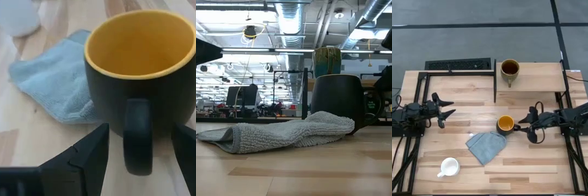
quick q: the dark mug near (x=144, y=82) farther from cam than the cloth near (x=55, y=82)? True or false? False
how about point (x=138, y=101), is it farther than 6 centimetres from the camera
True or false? True
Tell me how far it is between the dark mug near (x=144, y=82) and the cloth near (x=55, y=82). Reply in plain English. I get 17.6 centimetres.
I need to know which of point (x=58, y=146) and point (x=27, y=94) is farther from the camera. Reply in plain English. Point (x=27, y=94) is farther.
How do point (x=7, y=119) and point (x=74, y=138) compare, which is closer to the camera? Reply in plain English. Point (x=74, y=138) is in front.
